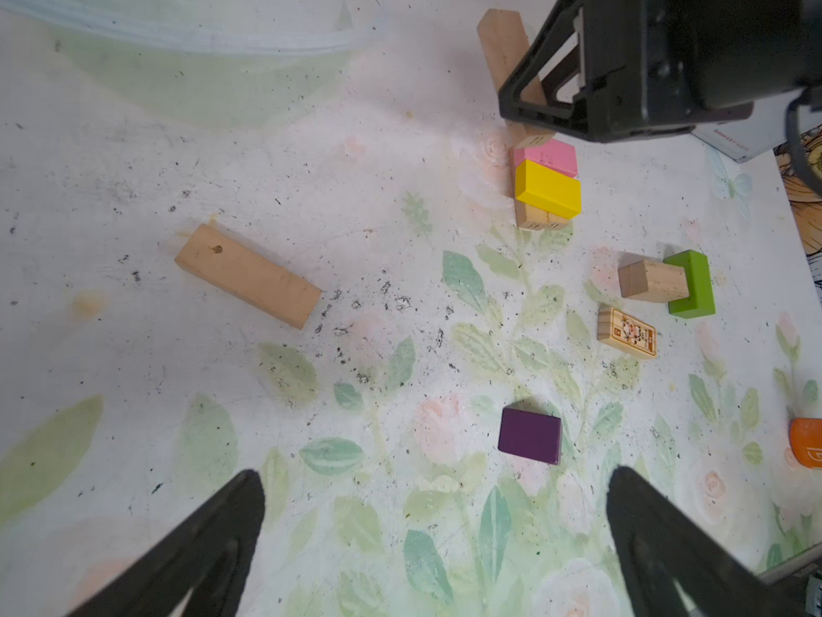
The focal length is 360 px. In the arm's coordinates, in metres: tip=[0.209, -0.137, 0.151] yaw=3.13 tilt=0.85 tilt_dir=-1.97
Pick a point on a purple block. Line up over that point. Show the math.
Purple block: pixel (529, 431)
Going straight down, the gripper lands at: (340, 447)
Offset right in the picture ≈ 0.131 m
Offset up in the picture ≈ 0.007 m
Picture right, in the arm's axes = (cos(yaw), sin(yaw)) = (cos(3.13), sin(3.13)) = (-1.000, 0.012)
Picture up, in the arm's axes = (-sin(yaw), cos(yaw)) = (-0.012, -1.000)
Move = offset right * picture right + offset up * picture up = 0.131 * (-1.000, 0.012) + 0.007 * (-0.012, -1.000) = (-0.131, -0.005) m
Target = tip + move = (0.209, -0.137) + (-0.131, -0.005) = (0.078, -0.142) m
Length of the move = sqrt((-0.131)^2 + (-0.005)^2) = 0.131 m
Lined up already (within 0.02 m)? 0.131 >= 0.02, so no
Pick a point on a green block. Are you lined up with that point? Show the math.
Green block: pixel (698, 306)
Going straight down, the gripper lands at: (340, 447)
Offset right in the picture ≈ 0.338 m
Offset up in the picture ≈ 0.111 m
Picture right, in the arm's axes = (cos(yaw), sin(yaw)) = (cos(3.13), sin(3.13)) = (-1.000, 0.012)
Picture up, in the arm's axes = (-sin(yaw), cos(yaw)) = (-0.012, -1.000)
Move = offset right * picture right + offset up * picture up = 0.338 * (-1.000, 0.012) + 0.111 * (-0.012, -1.000) = (-0.339, -0.107) m
Target = tip + move = (0.209, -0.137) + (-0.339, -0.107) = (-0.130, -0.244) m
Length of the move = sqrt((-0.339)^2 + (-0.107)^2) = 0.355 m
Lined up (within 0.02 m)? 0.355 >= 0.02, so no
